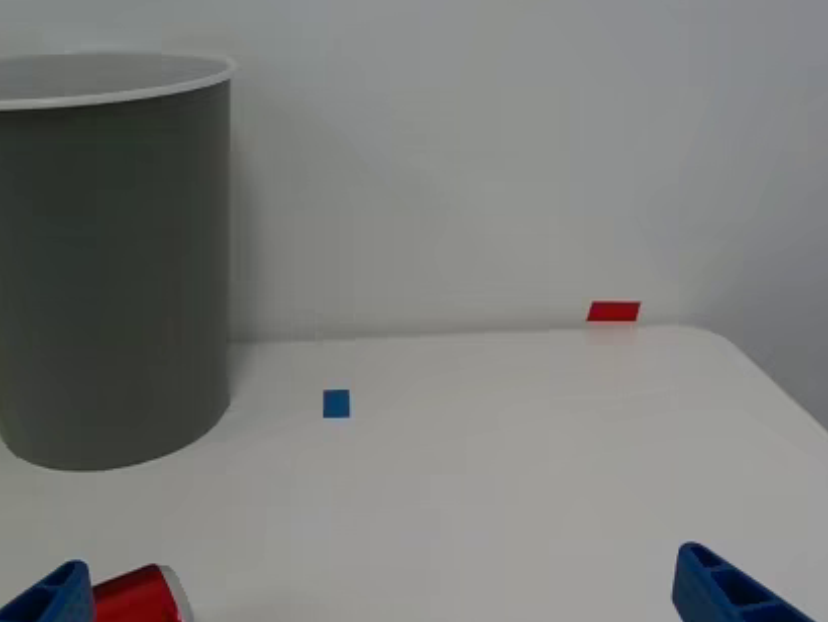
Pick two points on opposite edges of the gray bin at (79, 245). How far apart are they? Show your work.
True size ≈ 28.2 cm
Edges: (67, 55), (67, 467)
Size in pixels = 467 - 55 = 412 px
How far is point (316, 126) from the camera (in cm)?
58.9
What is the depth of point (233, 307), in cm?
65.4
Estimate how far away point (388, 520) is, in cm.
45.5
